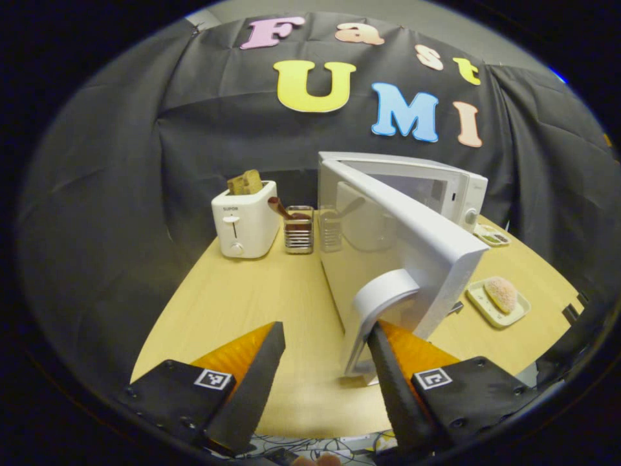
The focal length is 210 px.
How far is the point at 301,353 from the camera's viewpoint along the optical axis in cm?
26.7

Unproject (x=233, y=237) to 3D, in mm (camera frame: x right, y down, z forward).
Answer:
(-189, 13, 482)

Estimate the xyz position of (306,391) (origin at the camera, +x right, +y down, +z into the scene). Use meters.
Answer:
(-0.011, 0.245, 0.201)

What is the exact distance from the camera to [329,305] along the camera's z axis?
1.221 feet

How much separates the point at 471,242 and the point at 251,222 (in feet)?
1.483

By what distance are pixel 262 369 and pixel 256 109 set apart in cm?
90.8

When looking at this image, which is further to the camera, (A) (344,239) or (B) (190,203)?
(B) (190,203)

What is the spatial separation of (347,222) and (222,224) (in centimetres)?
34.3

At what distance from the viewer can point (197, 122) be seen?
25.16 inches

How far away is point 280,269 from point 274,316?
16.0 cm

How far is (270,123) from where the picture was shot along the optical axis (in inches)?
28.48

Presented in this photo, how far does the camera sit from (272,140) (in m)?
0.756

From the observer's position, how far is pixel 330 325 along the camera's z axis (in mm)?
322

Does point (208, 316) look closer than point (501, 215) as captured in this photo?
Yes

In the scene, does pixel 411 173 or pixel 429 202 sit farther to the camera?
pixel 429 202

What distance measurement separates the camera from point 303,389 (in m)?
0.205

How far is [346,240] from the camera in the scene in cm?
24.9

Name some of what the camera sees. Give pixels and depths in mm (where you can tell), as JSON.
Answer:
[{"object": "microwave oven", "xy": [460, 187], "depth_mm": 412}, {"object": "white toaster", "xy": [244, 223], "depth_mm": 469}, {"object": "tabletop", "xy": [247, 304], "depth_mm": 368}, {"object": "wire utensil holder", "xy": [299, 229]}, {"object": "curved door handle", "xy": [382, 294], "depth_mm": 106}]
